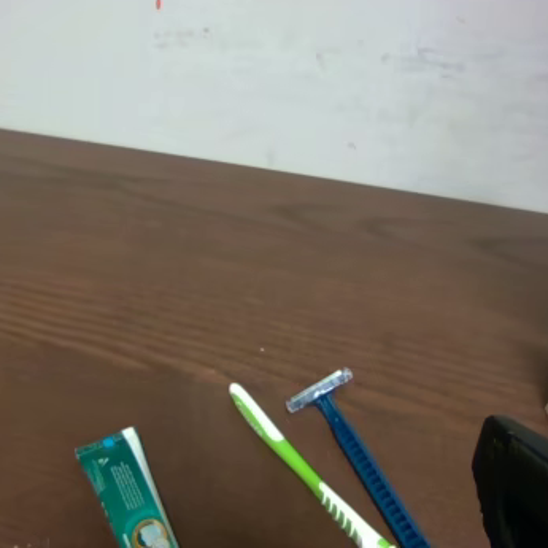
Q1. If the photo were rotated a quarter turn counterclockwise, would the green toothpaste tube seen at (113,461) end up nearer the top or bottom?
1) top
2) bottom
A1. 2) bottom

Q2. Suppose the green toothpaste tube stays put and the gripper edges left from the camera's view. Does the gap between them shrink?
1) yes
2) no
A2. 1) yes

